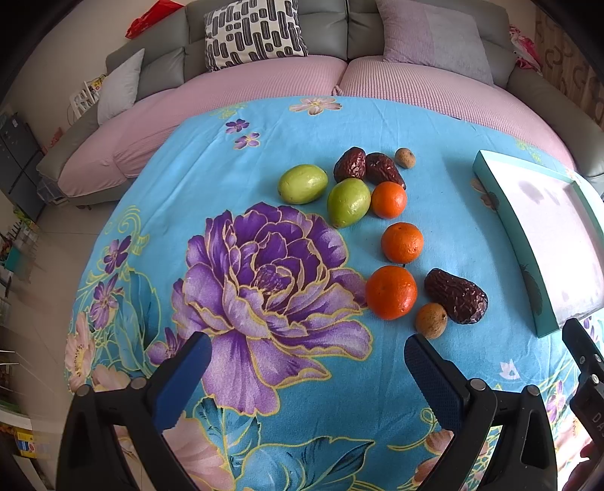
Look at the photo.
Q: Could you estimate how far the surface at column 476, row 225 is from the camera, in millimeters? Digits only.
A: 191
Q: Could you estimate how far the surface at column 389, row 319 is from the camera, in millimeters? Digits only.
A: 154
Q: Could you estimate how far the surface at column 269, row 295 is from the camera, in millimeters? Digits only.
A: 181
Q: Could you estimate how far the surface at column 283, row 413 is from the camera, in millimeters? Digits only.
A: 138
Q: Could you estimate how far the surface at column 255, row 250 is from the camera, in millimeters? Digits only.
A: 201
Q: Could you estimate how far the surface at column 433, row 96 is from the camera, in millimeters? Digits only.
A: 342
